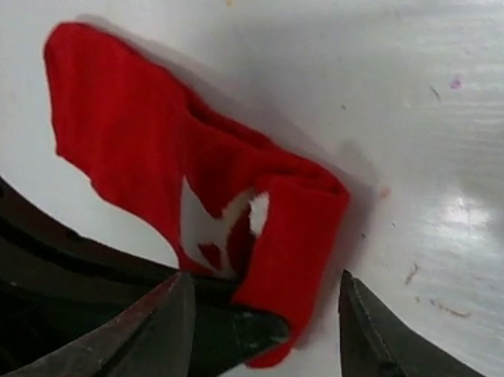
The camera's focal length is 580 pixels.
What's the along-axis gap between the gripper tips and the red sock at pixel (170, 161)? 9 cm
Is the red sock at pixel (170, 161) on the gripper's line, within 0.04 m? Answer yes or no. No
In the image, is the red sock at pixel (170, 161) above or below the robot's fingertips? Above
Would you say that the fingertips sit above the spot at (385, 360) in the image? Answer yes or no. Yes
